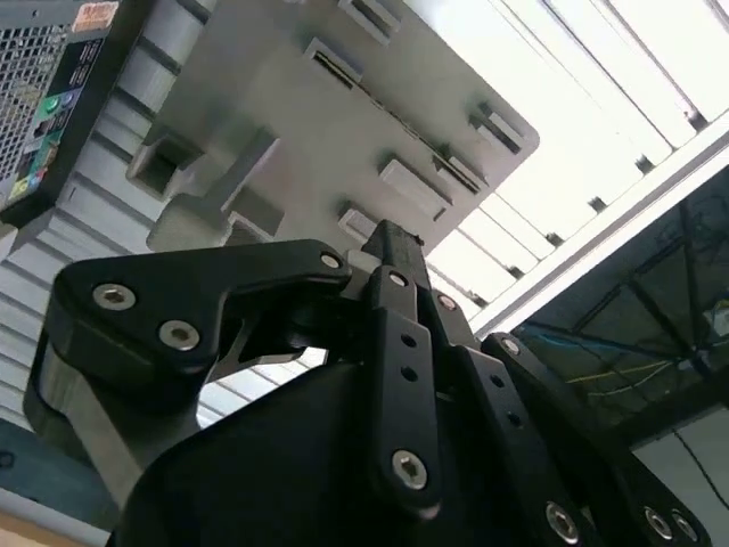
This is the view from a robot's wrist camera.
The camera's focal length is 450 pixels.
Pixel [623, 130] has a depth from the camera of 12.2 in.
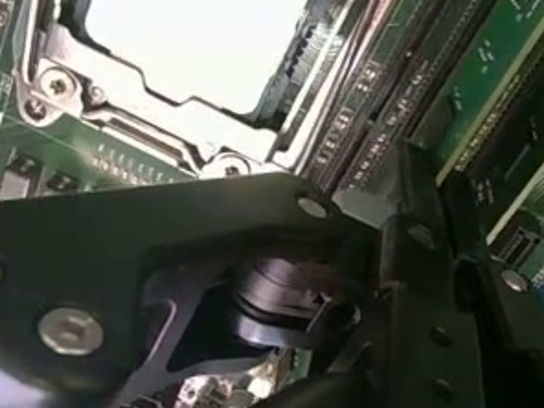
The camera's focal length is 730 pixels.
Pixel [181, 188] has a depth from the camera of 4.3 in.
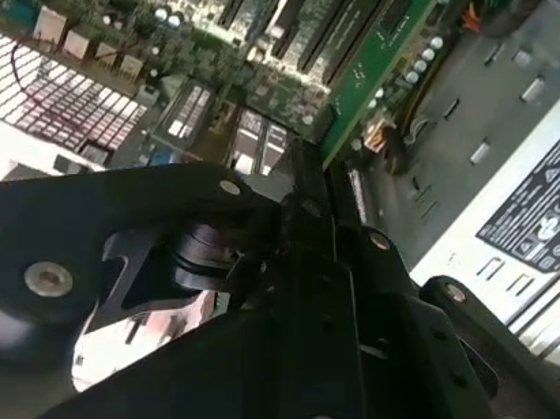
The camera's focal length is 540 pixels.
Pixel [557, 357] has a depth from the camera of 20.8 in.
